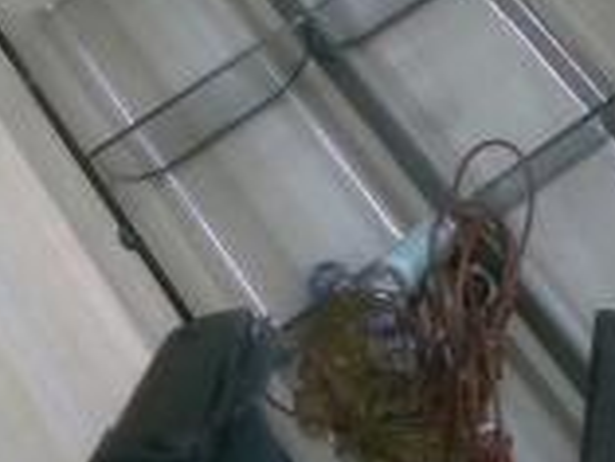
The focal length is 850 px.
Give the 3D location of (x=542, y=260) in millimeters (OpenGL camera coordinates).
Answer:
(56, -7, -202)

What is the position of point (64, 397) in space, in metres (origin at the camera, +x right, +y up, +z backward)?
(-0.058, -0.040, -0.203)

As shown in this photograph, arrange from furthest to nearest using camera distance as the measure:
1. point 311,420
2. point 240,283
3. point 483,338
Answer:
1. point 240,283
2. point 311,420
3. point 483,338

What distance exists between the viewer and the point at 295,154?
0.711 feet

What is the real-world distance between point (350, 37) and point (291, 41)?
2.1 centimetres

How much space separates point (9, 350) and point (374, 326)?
9.5 centimetres

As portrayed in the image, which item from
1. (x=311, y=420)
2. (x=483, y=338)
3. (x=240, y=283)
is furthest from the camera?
(x=240, y=283)

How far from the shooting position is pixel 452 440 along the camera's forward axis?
0.550ft

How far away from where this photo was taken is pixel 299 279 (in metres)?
0.206

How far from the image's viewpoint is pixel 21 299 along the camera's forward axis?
213mm

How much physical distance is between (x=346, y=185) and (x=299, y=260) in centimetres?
2.2

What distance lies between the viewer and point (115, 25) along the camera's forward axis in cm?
23.6

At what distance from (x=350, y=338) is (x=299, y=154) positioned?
0.200 feet

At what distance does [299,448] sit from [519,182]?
0.260ft

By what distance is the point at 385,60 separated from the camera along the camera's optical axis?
0.222m

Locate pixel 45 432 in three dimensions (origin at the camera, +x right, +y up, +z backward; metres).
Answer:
(-0.062, -0.048, -0.201)

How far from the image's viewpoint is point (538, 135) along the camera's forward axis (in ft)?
0.696

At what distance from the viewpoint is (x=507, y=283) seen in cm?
16.8

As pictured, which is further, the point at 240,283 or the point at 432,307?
the point at 240,283

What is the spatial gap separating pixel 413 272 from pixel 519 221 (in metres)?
0.050

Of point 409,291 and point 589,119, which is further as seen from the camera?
point 589,119

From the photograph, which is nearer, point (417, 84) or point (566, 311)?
point (566, 311)

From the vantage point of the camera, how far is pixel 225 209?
0.702 ft
